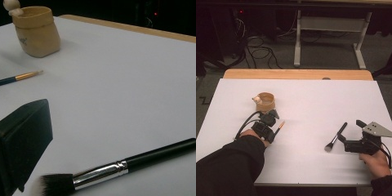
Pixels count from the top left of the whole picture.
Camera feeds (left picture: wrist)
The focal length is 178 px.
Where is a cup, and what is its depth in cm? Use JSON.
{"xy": [36, 30], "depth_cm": 31.2}
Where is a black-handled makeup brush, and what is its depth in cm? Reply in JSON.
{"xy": [128, 166], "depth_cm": 14.9}
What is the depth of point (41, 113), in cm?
7.9
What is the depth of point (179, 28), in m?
1.588
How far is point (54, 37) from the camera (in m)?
0.340
